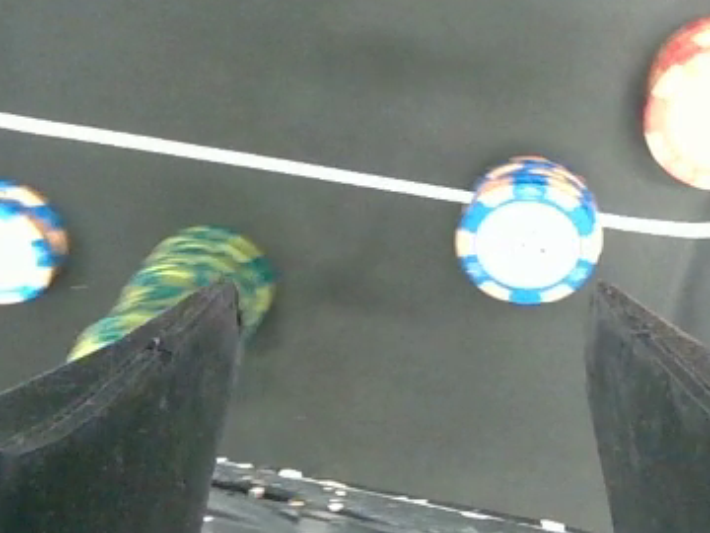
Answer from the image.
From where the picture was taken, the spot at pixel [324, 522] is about 13 in away.
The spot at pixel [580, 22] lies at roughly 8 in from the camera.
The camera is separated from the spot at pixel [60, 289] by 12 in.
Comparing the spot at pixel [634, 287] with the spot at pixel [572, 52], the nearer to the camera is the spot at pixel [572, 52].
